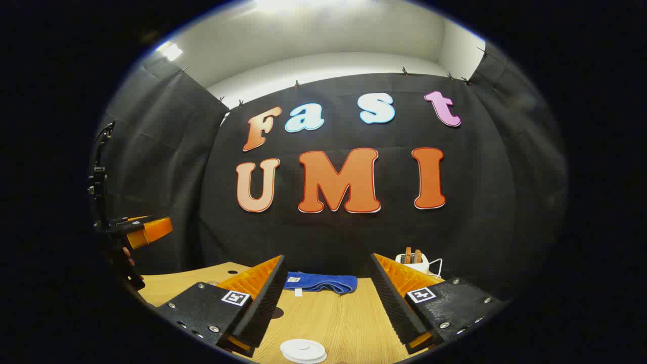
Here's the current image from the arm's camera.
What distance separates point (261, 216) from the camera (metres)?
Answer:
Approximately 0.812 m.
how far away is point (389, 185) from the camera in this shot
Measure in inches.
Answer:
Roughly 26.5 in from the viewpoint.
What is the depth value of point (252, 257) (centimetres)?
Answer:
Roughly 77.4 cm.
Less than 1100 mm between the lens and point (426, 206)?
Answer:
yes
